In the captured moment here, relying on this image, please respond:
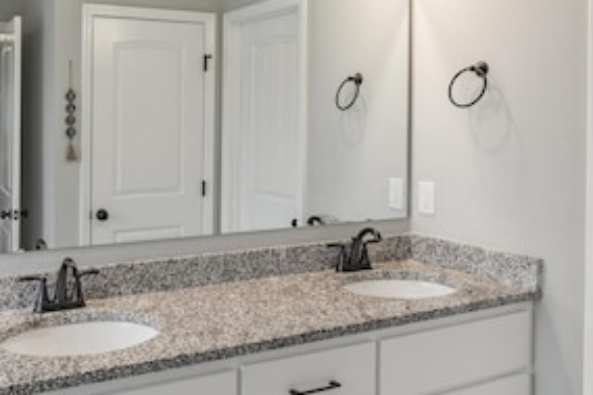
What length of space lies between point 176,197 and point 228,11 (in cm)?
65

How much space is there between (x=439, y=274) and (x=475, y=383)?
1.38ft

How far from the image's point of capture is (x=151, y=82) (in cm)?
205

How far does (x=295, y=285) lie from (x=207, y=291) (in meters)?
0.31

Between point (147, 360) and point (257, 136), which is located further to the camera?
point (257, 136)

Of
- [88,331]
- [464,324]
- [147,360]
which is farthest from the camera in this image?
[464,324]

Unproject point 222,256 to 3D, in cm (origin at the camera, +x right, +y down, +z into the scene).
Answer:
(-26, 20, 222)

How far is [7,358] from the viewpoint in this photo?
141 centimetres

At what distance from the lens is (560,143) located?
2291mm

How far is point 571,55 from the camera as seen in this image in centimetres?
225

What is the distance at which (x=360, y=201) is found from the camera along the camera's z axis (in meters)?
2.63

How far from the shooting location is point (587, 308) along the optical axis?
2.25m

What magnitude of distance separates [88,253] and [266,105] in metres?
0.82

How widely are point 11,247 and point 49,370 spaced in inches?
22.8

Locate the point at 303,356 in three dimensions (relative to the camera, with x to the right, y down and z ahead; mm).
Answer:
(9, 415, 1770)

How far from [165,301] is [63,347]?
341 mm

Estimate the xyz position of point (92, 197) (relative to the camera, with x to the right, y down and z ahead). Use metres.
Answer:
(-0.62, 0.00, 1.94)

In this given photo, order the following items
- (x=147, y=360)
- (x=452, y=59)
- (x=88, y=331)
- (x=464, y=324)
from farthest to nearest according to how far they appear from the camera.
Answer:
(x=452, y=59) → (x=464, y=324) → (x=88, y=331) → (x=147, y=360)

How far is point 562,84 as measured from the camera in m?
2.28

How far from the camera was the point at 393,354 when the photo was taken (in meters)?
1.97

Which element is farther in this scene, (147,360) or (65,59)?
(65,59)

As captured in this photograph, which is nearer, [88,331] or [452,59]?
[88,331]

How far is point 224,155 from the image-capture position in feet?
7.34
